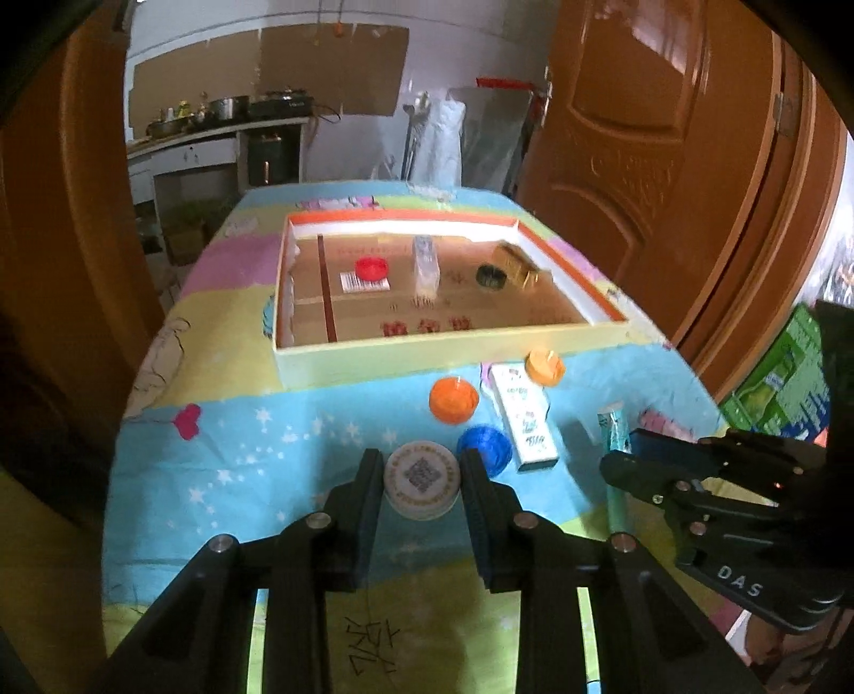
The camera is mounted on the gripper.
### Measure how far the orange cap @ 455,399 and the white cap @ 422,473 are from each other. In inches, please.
3.4 in

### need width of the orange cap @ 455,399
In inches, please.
1.2 in

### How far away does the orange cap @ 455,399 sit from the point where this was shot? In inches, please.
7.8 in

